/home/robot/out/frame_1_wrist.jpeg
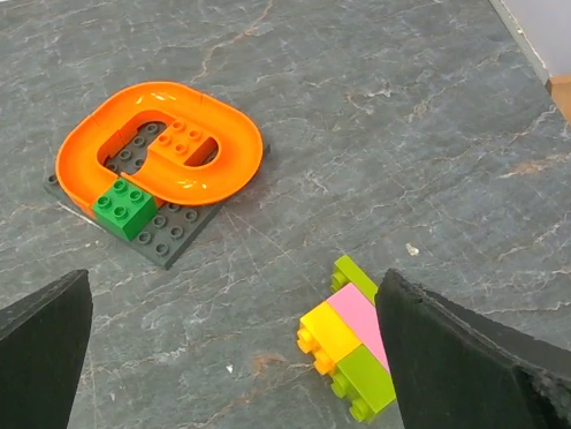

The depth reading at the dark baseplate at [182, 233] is 34.4 cm.
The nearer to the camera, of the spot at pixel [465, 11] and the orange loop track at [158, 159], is the orange loop track at [158, 159].
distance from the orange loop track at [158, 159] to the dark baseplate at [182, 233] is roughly 6.0 cm
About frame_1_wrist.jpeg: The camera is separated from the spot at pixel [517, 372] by 7.9 cm.
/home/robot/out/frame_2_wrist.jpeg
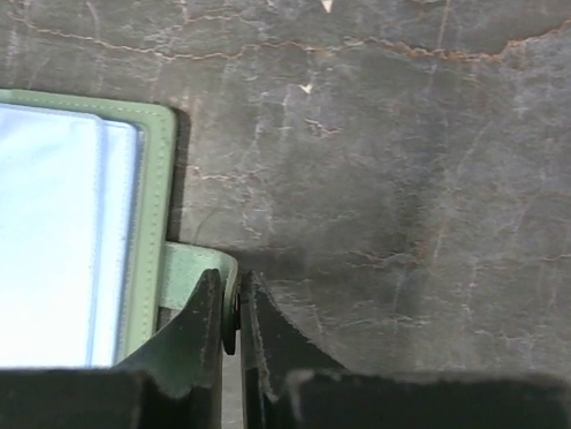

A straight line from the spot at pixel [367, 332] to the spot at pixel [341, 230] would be 3.2 cm long.
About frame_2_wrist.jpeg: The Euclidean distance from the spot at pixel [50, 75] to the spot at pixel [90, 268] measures 6.5 cm.
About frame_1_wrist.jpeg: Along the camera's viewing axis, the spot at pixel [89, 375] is 29.7 cm out.
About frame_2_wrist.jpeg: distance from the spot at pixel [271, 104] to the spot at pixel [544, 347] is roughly 10.5 cm
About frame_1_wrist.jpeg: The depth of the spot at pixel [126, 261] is 34.1 cm.
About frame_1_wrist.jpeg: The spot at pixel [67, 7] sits 50.9 cm from the camera.
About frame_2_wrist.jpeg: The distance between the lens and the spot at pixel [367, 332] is 15.4 cm.
